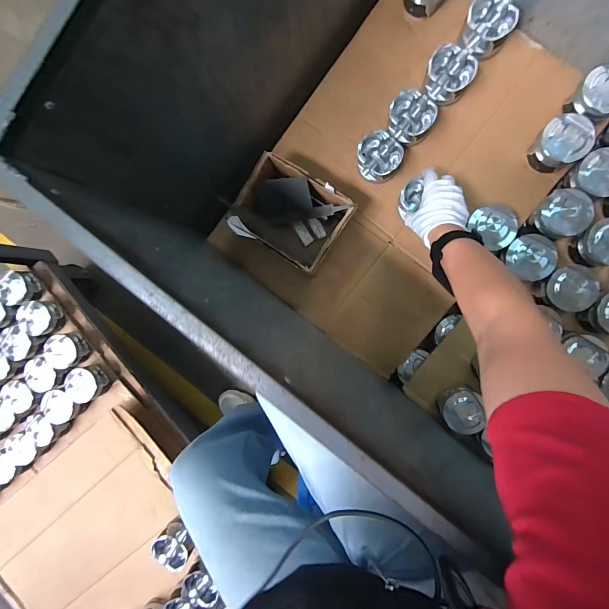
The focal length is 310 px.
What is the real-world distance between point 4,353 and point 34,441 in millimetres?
242

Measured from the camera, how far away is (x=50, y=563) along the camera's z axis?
0.793 meters

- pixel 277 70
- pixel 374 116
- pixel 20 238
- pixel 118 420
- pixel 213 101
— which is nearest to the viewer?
pixel 213 101

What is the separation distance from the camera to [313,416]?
270mm

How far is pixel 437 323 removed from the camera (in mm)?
634

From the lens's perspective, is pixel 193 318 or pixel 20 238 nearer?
pixel 193 318

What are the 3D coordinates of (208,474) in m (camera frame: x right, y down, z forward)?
(-0.155, 0.274, 0.498)

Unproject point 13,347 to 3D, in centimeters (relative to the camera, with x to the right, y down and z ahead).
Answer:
(-74.2, 11.1, 79.1)

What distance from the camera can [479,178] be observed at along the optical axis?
63.3 cm

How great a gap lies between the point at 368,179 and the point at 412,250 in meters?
0.173

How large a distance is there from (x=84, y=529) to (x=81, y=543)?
41mm

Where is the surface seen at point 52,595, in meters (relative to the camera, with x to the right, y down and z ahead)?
(-0.648, 0.748, 0.797)

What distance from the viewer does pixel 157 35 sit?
342 millimetres

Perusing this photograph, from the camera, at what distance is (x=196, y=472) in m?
0.495

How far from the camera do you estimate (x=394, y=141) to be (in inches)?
23.17

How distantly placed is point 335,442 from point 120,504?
790mm

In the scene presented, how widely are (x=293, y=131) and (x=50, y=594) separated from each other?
1.281m

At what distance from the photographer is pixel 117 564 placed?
0.776 meters

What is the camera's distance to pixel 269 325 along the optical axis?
402 millimetres

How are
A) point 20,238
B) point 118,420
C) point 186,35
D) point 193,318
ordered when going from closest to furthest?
point 193,318
point 186,35
point 118,420
point 20,238

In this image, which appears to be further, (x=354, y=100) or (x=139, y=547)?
(x=139, y=547)

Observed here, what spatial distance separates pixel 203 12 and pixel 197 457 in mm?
628

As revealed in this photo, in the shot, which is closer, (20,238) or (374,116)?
(374,116)
